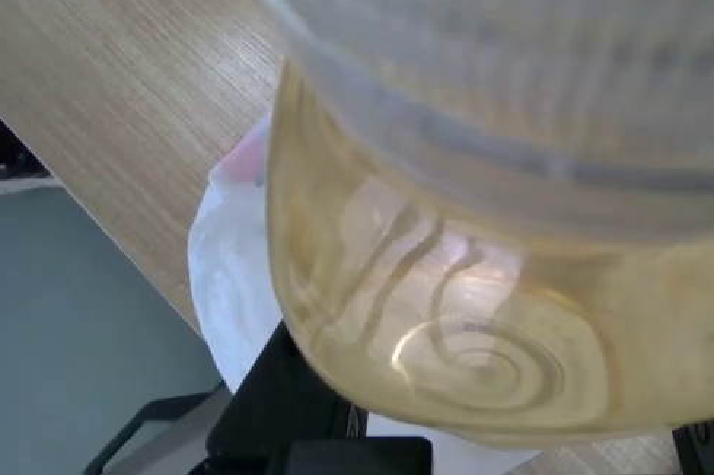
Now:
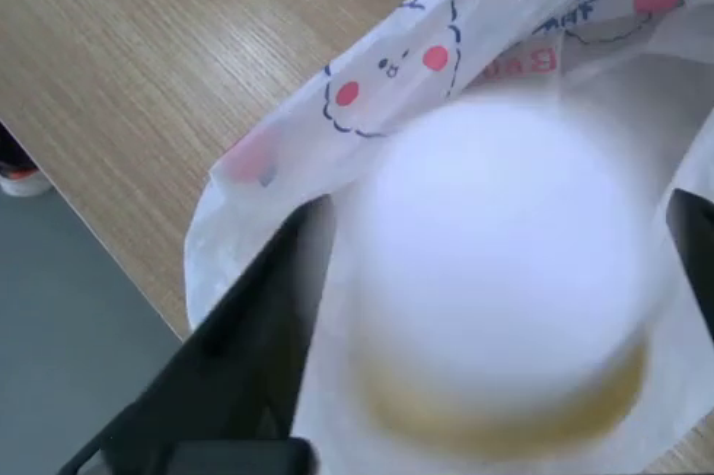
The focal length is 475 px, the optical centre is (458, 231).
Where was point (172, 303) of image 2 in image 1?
[183, 295]
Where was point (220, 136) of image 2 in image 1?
[220, 139]
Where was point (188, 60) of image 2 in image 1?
[186, 70]
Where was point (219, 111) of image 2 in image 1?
[217, 116]
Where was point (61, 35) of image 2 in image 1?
[67, 52]
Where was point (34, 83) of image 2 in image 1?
[44, 99]
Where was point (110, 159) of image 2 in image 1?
[118, 166]
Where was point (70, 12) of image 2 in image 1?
[74, 29]
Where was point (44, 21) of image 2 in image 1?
[50, 39]
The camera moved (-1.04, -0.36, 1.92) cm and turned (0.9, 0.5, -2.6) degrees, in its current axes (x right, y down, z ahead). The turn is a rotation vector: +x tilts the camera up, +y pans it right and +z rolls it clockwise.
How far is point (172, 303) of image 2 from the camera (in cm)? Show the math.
In image 1: (183, 295)
Lens distortion: small
Corrected for the turn = (183, 295) rotated by (-0.9, -0.5, 2.6) degrees = (174, 290)
Parallax in y = 290 - 303 = -13 px
Pixels from centre = 290 - 231 = 59 px
Depth = (focal length × move down - pixels from centre × move ahead) / parallax = (475 × (-0.36) - 59 × 1.92) / (-13) = (-171 - 113.28) / (-13) = -284.28 / (-13) = 21.9 cm
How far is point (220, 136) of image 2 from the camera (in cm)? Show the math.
In image 1: (220, 139)
Lens distortion: small
Corrected for the turn = (220, 139) rotated by (-0.9, -0.5, 2.6) degrees = (220, 136)
Parallax in x = 220 - 220 = 0 px, too small to triangulate
Depth by eye ≈ 25.9 cm
